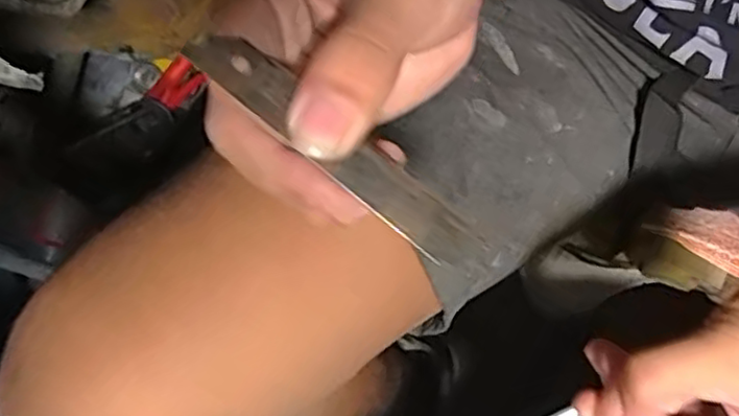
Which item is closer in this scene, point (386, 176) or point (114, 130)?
point (386, 176)

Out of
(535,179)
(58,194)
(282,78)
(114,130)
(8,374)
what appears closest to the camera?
(282,78)

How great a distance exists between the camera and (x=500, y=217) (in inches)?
14.83

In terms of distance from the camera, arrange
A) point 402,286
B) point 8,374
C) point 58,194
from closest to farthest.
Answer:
point 8,374
point 402,286
point 58,194

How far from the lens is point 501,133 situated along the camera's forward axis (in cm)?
36.7

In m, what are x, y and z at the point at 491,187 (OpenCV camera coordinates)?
(0.067, -0.011, 0.366)

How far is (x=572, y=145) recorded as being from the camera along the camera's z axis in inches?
15.45

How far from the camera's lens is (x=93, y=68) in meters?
0.92

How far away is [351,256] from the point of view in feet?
1.05

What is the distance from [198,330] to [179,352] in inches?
0.42

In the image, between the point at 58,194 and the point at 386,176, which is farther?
the point at 58,194

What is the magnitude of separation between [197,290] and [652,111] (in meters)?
0.27

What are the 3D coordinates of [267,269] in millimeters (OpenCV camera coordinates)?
(-42, 26, 304)

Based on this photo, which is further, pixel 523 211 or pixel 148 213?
pixel 523 211

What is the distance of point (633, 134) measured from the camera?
0.41 meters

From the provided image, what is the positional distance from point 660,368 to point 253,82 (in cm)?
16.7

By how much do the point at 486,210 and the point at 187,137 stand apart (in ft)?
1.86

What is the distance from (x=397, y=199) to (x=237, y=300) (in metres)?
0.13

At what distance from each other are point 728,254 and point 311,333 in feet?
1.13

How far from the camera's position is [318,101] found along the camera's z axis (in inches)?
7.27

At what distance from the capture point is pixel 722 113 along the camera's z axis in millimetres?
373

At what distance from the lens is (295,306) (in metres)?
0.31

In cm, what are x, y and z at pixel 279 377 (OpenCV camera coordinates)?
(-3.7, 7.2, 30.8)
